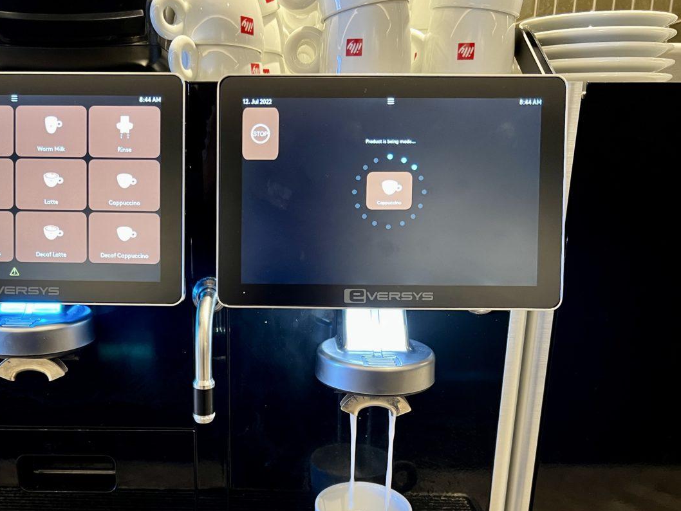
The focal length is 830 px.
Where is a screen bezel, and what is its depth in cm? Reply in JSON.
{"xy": [405, 292], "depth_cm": 66.5}
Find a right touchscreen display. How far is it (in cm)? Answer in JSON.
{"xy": [392, 193], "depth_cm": 66.0}
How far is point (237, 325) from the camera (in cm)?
76.5
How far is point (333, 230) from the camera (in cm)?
66.6
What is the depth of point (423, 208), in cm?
66.1
